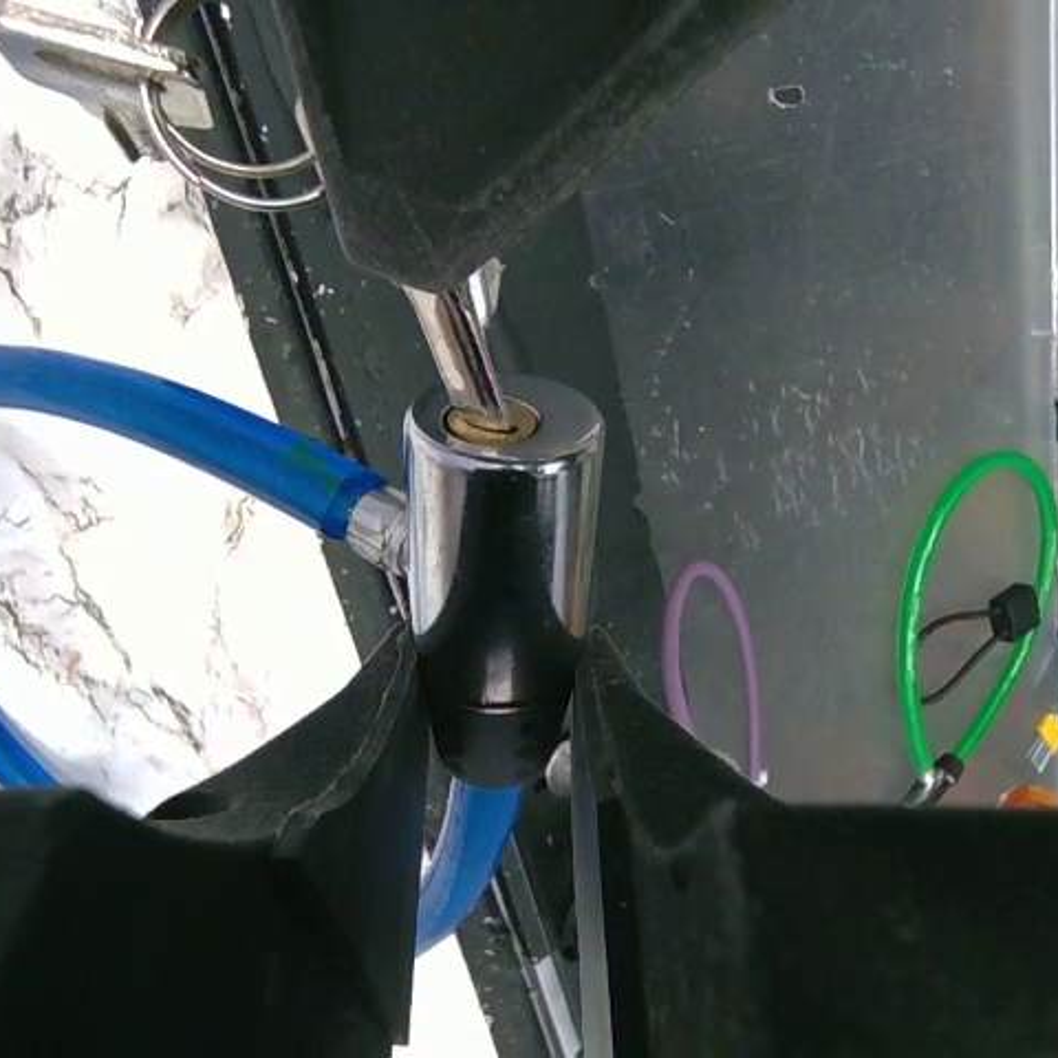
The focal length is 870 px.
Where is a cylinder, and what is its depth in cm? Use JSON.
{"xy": [501, 497], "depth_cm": 9.9}
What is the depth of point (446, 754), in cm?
12.8
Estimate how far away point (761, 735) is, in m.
0.491
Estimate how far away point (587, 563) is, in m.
0.116
